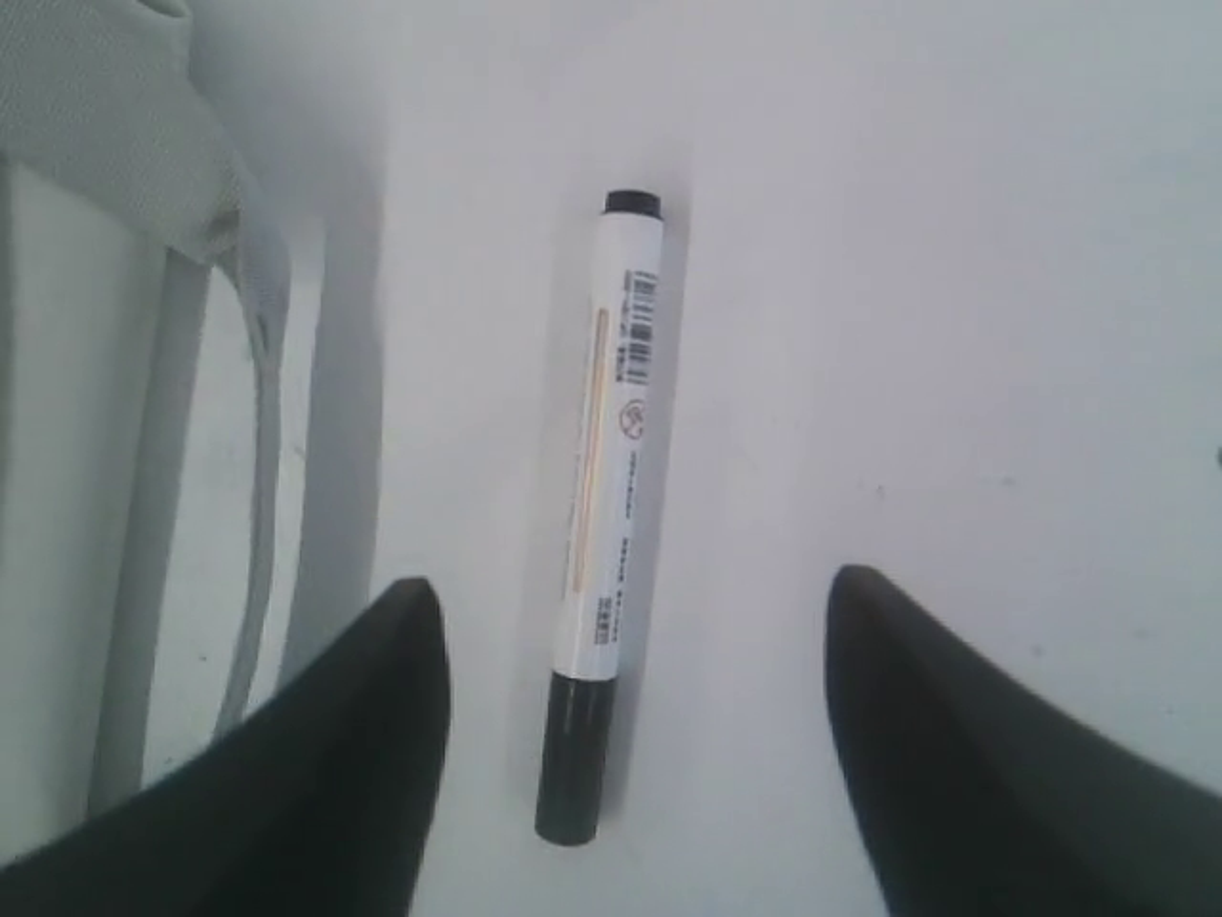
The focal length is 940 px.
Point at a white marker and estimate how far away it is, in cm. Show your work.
Location: (617, 367)
Opposite edges: (567, 845), (635, 191)
Span in pixels = sqrt((635 - 567)**2 + (845 - 191)**2) = 658 px
True span ~ 13.8 cm
Depth = focal length * true span / span in pixels = 940 * 13.8 / 658 = 19.7 cm
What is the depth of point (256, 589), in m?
0.225
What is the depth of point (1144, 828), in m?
0.064
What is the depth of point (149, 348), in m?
0.226
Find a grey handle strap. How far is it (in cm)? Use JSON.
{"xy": [104, 115], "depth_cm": 20.2}
